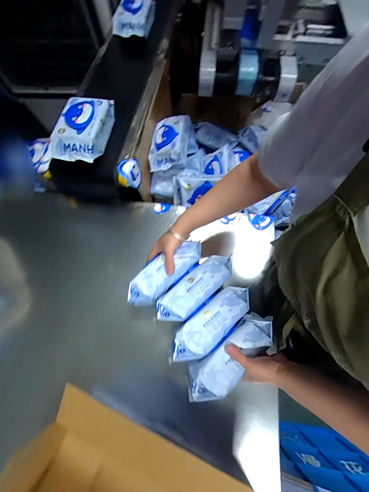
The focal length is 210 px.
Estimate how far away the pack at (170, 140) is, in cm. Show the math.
Opposite edges: (176, 115), (164, 171)
True span ~ 19.5 cm
Apparent span = sqrt((176 - 164)**2 + (171 - 115)**2) = 57 px
Distance = focal length * true span / apparent span = 210 * 19.5 / 57 = 71.8 cm
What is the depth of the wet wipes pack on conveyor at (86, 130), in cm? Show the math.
Opposite edges: (84, 97), (85, 162)
True span ~ 18.1 cm
Apparent span = sqrt((85 - 84)**2 + (162 - 97)**2) = 65 px
Distance = focal length * true span / apparent span = 210 * 18.1 / 65 = 58.5 cm
